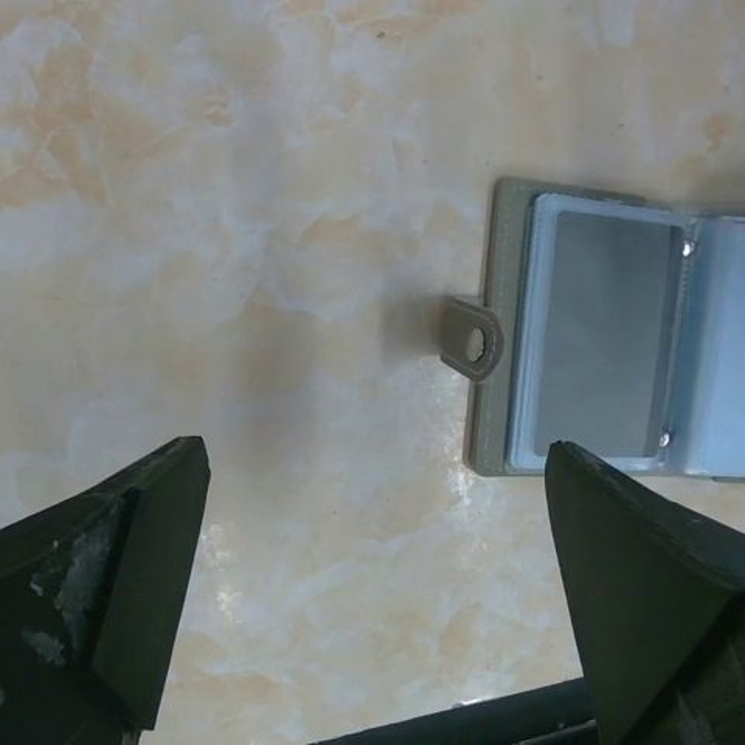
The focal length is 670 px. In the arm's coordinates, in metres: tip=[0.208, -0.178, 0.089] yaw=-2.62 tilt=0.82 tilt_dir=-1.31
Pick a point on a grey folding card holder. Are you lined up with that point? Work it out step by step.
Grey folding card holder: pixel (672, 337)
Where the gripper would land if lowered straight down: (308, 412)
Error right in the picture: about 0.133 m
Error up in the picture: about 0.025 m
Picture right, in the arm's axes = (cos(yaw), sin(yaw)) = (cos(-2.62), sin(-2.62)) = (-0.867, -0.498)
Picture up, in the arm's axes = (-sin(yaw), cos(yaw)) = (0.498, -0.867)
Move = error right * picture right + error up * picture up = 0.133 * (-0.867, -0.498) + 0.025 * (0.498, -0.867) = (-0.103, -0.088) m
Target = tip + move = (0.208, -0.178) + (-0.103, -0.088) = (0.105, -0.266) m
Distance to move = sqrt((-0.103)^2 + (-0.088)^2) = 0.135 m
Lined up (within 0.02 m)? 0.135 >= 0.02, so no
